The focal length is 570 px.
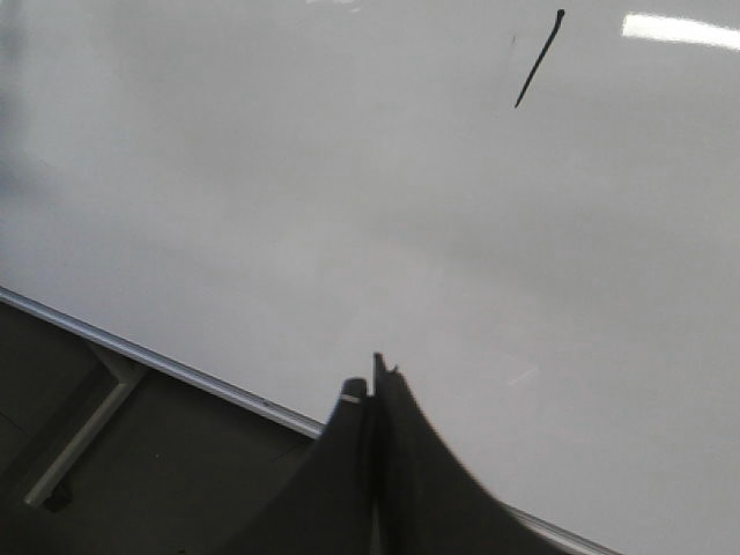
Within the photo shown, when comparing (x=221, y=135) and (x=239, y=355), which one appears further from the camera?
(x=239, y=355)

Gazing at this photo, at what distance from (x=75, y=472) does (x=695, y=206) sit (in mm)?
1307

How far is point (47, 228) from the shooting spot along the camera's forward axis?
1.884ft

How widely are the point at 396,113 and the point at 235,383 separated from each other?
0.291 metres

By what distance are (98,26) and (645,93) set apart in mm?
417

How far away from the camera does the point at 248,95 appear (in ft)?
1.415

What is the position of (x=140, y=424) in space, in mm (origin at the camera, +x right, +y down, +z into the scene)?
(-508, 361, 1290)

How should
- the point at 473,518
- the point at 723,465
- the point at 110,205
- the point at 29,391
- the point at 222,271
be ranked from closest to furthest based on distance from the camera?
the point at 473,518, the point at 723,465, the point at 222,271, the point at 110,205, the point at 29,391

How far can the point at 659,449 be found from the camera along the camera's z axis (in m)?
0.376

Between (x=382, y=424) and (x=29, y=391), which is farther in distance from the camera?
(x=29, y=391)

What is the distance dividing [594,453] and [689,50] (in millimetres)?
262

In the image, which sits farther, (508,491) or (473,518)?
(508,491)

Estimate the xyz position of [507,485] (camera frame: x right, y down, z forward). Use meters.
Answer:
(0.107, 0.168, 0.436)

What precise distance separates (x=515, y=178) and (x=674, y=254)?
0.338 ft

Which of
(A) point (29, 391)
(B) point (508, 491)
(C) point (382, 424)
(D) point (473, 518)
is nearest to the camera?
(D) point (473, 518)

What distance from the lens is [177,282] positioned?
521 millimetres

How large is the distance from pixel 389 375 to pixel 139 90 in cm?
31.1

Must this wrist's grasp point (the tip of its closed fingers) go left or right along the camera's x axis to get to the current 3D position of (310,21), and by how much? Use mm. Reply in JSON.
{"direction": "left", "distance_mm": 42}

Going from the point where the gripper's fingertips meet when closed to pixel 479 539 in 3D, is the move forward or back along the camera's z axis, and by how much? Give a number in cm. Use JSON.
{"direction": "back", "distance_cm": 5.4}

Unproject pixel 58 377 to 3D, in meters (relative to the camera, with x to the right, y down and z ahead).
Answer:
(-0.660, 0.243, 1.231)

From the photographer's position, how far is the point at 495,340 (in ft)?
1.325

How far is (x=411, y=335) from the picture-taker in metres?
0.433

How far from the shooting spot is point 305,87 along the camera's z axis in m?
0.409

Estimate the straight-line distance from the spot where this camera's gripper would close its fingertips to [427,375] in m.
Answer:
0.328

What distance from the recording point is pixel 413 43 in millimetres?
367

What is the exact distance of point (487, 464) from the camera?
43.8 centimetres

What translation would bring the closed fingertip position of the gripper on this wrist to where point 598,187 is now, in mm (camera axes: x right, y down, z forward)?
(137, -78, 229)
